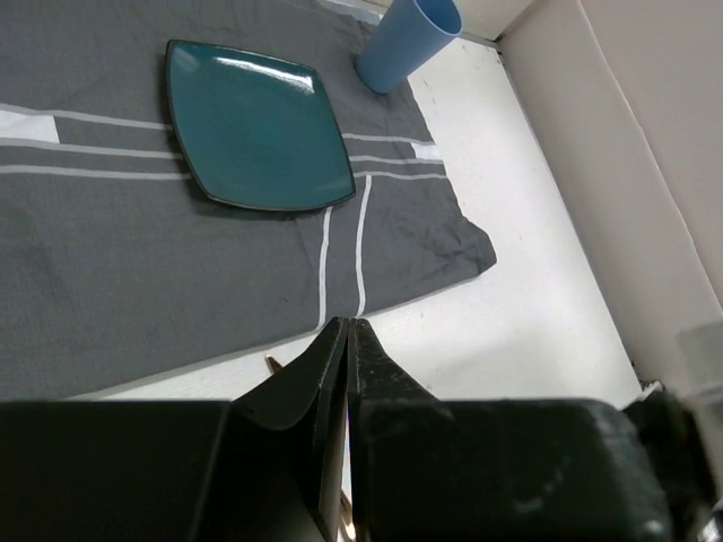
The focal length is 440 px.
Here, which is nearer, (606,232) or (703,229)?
(703,229)

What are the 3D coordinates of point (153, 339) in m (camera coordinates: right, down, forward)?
(-0.158, 0.046, 0.328)

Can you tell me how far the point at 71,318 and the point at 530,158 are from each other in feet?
2.419

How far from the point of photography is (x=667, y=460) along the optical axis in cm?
22.4

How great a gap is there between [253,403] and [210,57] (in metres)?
0.446

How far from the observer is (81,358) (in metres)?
0.297

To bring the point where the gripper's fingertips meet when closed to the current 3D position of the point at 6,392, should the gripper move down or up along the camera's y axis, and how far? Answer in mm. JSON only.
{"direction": "down", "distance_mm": 55}

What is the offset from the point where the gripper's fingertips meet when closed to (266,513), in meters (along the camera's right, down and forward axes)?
(-0.005, 0.009, -0.103)

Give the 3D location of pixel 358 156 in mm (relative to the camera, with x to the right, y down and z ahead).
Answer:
(-7, -142, 519)

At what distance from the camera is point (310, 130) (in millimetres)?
478

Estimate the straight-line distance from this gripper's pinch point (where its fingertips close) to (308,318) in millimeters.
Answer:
266

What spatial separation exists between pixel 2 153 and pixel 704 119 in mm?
873

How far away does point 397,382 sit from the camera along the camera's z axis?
89 millimetres

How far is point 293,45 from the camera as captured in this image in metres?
0.513

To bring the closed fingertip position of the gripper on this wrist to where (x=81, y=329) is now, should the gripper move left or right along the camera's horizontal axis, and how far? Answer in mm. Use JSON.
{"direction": "left", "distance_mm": 190}

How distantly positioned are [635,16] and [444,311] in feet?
2.027

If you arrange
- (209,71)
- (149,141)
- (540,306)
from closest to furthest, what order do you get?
(149,141)
(209,71)
(540,306)

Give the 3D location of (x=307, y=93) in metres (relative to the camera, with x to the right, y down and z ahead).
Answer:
(-0.063, -0.206, 0.492)

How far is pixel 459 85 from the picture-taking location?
728 millimetres

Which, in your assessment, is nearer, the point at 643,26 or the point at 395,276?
the point at 395,276

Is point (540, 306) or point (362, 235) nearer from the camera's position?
point (362, 235)

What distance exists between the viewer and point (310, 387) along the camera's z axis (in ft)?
0.282

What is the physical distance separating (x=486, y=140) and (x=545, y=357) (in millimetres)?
354

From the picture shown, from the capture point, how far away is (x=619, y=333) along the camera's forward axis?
0.815 meters

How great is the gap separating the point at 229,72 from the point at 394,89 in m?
0.254

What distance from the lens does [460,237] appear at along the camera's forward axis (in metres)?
0.568

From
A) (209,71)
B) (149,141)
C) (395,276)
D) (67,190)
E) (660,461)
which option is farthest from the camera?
(395,276)
